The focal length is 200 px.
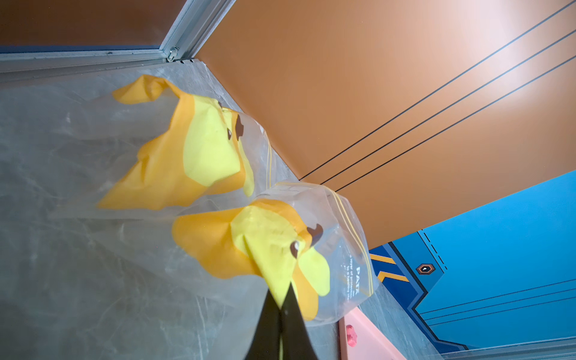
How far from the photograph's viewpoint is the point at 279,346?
0.197 ft

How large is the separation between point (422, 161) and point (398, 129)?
0.282 ft

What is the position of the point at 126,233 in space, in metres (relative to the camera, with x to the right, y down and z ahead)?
(-0.110, 0.038, 0.143)

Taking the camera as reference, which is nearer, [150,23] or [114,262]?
[114,262]

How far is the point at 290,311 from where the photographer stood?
7.3 cm

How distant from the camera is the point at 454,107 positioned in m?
0.355

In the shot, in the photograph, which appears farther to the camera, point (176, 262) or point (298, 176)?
point (298, 176)

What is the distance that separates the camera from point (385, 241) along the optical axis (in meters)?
0.529

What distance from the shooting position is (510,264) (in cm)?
49.8

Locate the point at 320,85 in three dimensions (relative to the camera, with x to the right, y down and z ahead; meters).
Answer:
(0.071, -0.159, 0.373)

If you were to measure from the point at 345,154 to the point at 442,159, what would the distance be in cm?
18.7

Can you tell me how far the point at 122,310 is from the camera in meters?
0.122

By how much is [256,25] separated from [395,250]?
1.899 feet

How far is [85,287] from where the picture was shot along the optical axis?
0.377 feet

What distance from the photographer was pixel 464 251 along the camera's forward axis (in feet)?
1.650

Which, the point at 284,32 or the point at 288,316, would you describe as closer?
the point at 288,316

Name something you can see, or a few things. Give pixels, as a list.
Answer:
- emptied ziploc bag [271, 240]

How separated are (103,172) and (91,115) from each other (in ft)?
0.162
